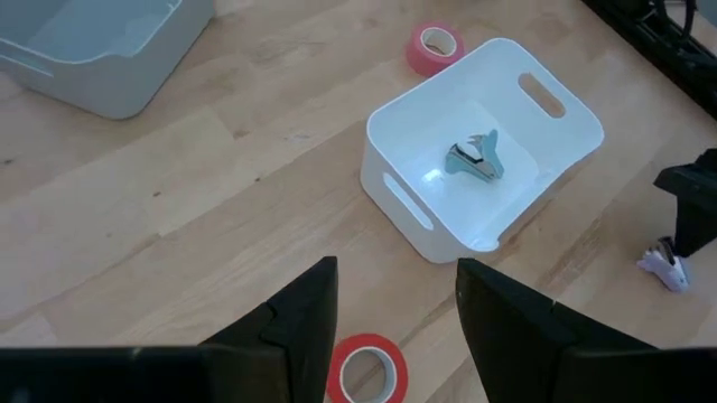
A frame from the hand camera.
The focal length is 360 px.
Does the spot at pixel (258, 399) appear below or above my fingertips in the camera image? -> below
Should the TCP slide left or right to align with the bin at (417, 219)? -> right
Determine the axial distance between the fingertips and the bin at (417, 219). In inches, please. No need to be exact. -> 7 inches
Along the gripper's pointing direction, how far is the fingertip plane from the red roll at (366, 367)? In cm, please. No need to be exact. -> 13 centimeters
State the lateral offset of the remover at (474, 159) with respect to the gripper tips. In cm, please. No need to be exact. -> right: 10 centimeters
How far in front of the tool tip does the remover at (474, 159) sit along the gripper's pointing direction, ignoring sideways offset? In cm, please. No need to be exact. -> 26 centimeters
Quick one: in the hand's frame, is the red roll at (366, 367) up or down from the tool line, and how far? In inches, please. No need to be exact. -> down: 6 inches
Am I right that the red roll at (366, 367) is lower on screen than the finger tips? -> yes
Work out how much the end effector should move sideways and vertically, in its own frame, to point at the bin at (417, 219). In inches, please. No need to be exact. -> right: 1 inch, down: 2 inches
